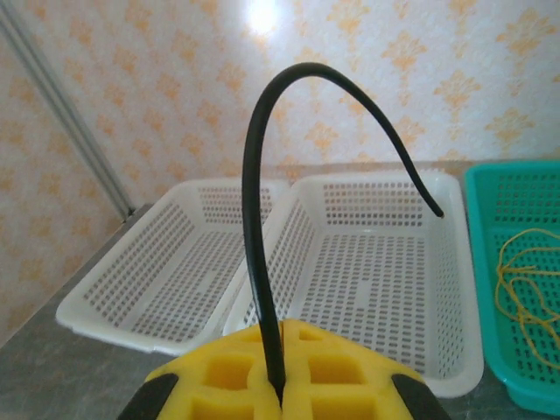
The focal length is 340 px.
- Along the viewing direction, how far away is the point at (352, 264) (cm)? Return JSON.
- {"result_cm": 55.5}
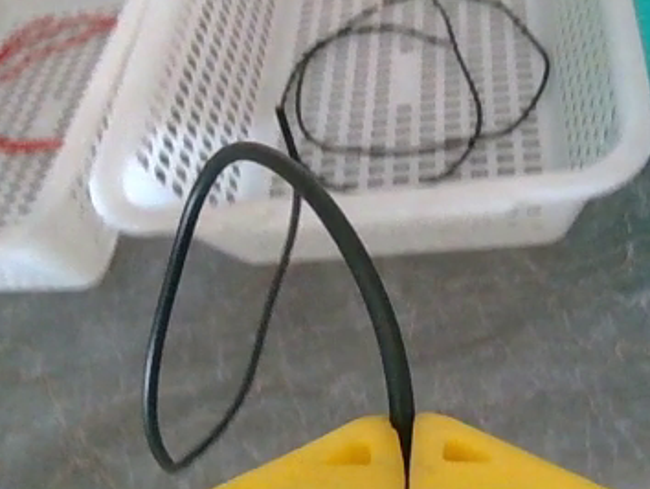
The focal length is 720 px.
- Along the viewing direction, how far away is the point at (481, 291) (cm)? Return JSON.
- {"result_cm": 38.6}
